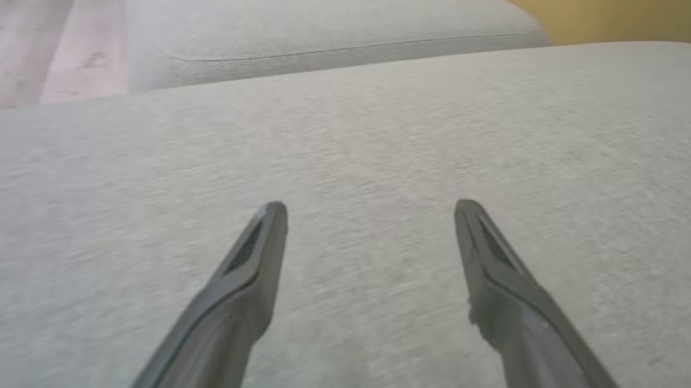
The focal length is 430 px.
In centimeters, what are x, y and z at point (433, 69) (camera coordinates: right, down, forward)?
(6.3, -8.8, 29.6)

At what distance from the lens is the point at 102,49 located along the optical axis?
4.359 ft

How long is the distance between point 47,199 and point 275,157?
0.088 meters

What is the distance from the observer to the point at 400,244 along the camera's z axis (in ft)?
0.481

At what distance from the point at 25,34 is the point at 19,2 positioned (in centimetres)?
48.9

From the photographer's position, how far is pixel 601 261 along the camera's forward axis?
142mm

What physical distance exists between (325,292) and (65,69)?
1375 mm

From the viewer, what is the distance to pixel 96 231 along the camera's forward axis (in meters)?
0.151

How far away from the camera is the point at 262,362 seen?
113 mm

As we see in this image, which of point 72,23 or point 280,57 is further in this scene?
point 72,23

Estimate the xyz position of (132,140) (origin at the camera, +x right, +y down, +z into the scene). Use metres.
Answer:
(-0.101, -0.026, 0.207)

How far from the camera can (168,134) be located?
8.35 inches

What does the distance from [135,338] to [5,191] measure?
10.2 cm

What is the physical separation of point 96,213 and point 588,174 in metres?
0.201

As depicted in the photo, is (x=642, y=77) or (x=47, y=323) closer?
(x=47, y=323)

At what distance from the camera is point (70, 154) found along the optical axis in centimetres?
19.6

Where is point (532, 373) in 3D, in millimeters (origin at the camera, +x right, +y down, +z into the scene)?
(29, 28, 65)

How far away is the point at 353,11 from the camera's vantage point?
1.659 feet

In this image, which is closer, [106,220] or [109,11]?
[106,220]

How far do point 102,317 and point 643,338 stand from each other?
0.156 meters

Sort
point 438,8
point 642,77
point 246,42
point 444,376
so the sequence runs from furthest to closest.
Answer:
point 438,8 → point 246,42 → point 642,77 → point 444,376

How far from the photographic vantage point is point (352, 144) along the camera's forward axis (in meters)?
0.200

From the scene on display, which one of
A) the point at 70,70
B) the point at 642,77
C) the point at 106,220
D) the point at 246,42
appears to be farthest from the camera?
the point at 70,70
